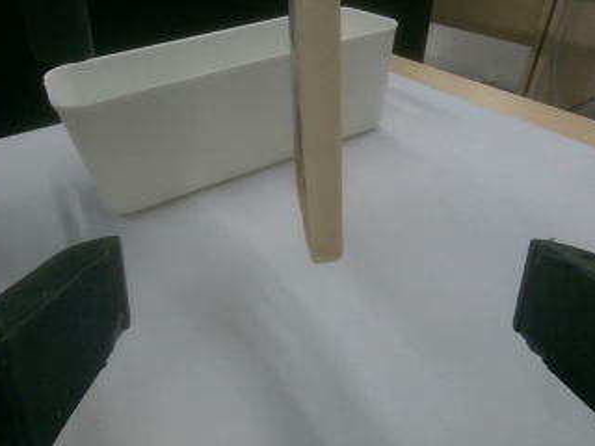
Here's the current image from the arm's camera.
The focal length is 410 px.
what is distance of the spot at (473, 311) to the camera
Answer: Estimated at 23.0 centimeters.
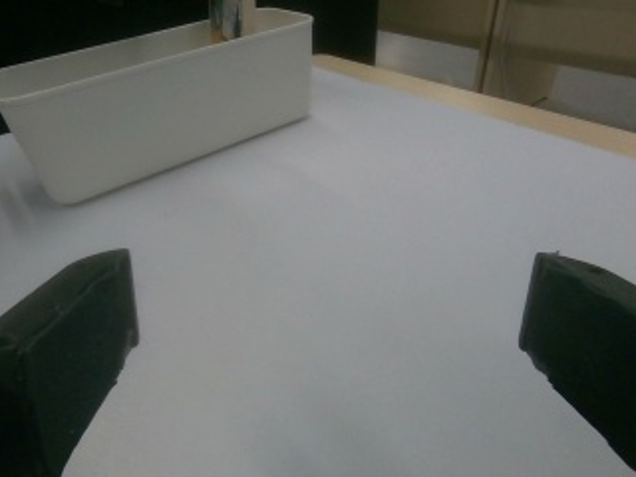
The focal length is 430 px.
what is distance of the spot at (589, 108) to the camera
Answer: Estimated at 207.7 centimeters.
